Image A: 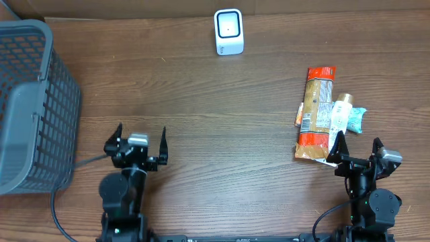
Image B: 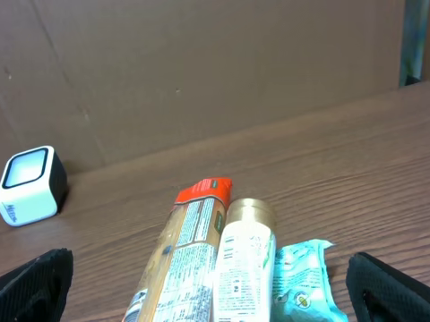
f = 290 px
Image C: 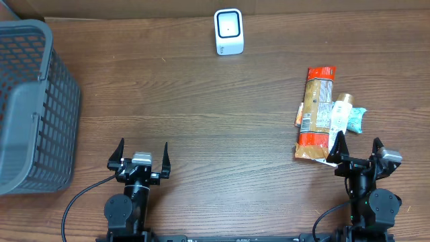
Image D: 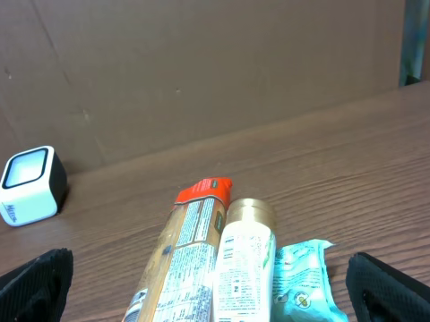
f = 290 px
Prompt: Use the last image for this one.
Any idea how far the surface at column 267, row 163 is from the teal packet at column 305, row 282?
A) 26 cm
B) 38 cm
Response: A

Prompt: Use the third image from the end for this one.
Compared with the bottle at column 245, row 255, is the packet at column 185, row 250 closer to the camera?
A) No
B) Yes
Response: A

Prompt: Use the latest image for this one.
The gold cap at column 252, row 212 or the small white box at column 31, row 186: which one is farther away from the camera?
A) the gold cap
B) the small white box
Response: B

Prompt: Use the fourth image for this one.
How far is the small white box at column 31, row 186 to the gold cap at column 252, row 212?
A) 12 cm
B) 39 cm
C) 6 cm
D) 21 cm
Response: B

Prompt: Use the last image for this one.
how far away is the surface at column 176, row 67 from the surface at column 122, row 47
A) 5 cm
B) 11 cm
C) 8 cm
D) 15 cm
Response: B

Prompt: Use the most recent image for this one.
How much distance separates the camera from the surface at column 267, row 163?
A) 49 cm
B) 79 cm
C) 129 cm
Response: A

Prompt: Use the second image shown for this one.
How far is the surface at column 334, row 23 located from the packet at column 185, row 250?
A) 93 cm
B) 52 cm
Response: B

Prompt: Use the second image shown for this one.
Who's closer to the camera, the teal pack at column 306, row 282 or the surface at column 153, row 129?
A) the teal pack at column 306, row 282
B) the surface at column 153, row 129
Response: A

